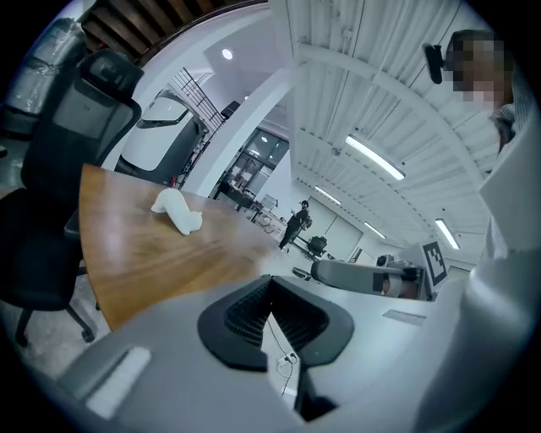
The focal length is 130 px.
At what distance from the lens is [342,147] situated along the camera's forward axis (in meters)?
2.350

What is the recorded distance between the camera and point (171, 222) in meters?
0.320

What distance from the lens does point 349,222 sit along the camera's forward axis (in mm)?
4815

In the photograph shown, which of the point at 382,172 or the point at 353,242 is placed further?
the point at 353,242

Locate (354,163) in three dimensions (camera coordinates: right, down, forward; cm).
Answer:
(193.3, -119.8, 249.9)

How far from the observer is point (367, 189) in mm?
3047

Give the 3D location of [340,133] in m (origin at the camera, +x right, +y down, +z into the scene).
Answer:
(1.352, -1.599, 2.034)

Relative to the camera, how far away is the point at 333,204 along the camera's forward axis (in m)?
5.011

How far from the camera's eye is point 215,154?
3.993ft

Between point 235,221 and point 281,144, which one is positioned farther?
point 281,144

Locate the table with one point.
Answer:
(143, 254)

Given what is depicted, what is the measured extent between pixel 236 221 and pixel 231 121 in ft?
3.947

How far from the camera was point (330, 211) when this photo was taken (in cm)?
498.3

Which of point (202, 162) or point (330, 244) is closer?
point (202, 162)

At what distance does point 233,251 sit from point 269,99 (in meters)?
1.699

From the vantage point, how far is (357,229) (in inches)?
187.09

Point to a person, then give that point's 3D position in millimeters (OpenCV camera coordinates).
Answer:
(297, 223), at (760, 223, 3549)

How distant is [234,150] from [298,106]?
1.643m

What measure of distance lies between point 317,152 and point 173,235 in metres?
3.632
